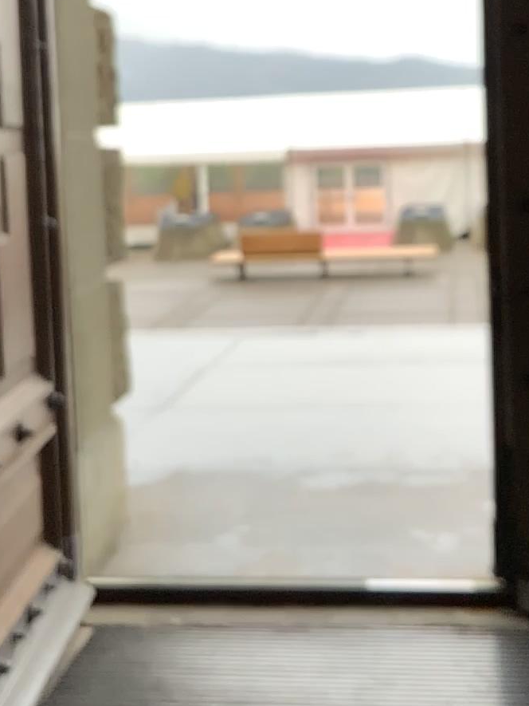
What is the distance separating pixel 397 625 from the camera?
154 inches

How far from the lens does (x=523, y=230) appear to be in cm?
385

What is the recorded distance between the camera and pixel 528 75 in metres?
3.77

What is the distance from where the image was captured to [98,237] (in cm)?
476

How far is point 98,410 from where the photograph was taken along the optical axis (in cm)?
479

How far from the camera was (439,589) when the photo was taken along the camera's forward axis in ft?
13.5

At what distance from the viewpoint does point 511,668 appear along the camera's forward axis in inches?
141

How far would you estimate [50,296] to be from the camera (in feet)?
12.9

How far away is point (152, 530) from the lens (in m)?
4.76
